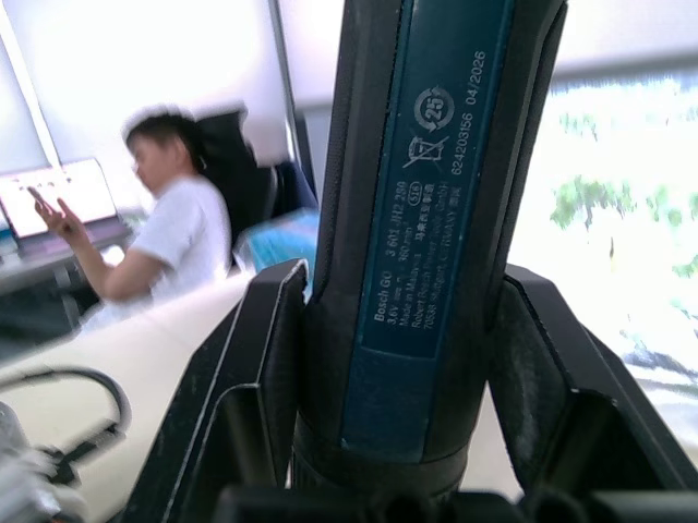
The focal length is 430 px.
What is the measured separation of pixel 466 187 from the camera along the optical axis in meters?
0.066

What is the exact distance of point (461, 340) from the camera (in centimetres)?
7.4

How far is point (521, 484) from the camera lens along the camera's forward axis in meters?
0.070

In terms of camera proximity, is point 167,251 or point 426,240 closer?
point 426,240

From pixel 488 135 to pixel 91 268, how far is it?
1102 mm

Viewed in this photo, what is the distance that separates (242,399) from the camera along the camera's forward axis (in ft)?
0.194

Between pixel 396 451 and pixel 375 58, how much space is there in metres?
0.069

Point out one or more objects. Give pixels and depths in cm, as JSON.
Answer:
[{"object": "blurred person", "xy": [176, 233], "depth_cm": 97.5}]

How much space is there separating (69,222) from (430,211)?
1135mm

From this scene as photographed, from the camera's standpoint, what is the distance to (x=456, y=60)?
0.062 m

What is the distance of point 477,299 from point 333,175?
32 mm

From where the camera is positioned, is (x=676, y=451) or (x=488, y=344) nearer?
(x=676, y=451)

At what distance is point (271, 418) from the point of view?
0.206 feet

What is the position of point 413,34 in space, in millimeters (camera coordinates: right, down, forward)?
(10, -33, 63)

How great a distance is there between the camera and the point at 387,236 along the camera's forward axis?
6.9 centimetres

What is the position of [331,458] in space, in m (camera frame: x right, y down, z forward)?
(-0.004, 0.040, 0.084)

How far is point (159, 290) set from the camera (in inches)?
38.82
